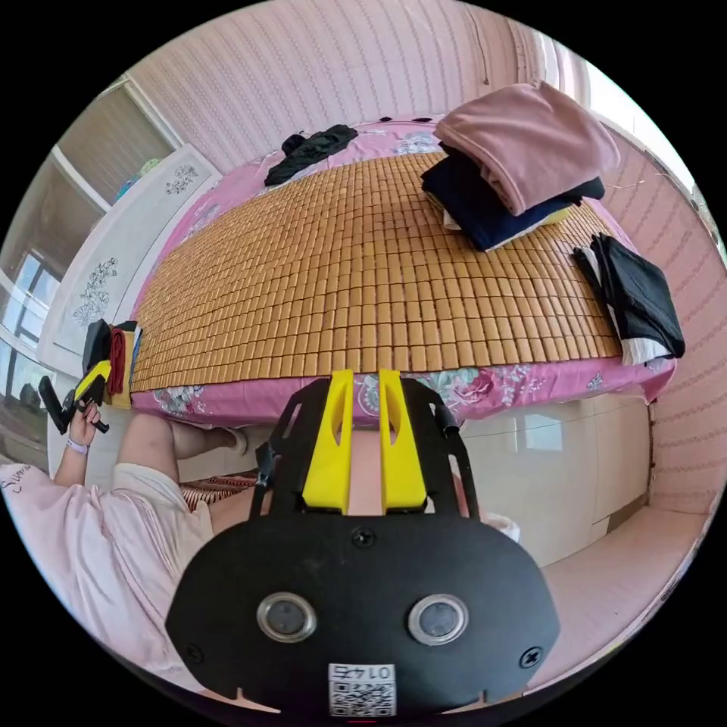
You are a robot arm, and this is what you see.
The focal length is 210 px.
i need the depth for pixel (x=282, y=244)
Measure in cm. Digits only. 49
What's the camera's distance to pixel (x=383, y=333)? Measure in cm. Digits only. 33
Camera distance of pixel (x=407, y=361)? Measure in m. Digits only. 0.31
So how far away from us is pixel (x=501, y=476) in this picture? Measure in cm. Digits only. 64
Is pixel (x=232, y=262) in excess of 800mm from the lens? no
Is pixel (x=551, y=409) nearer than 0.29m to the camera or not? no
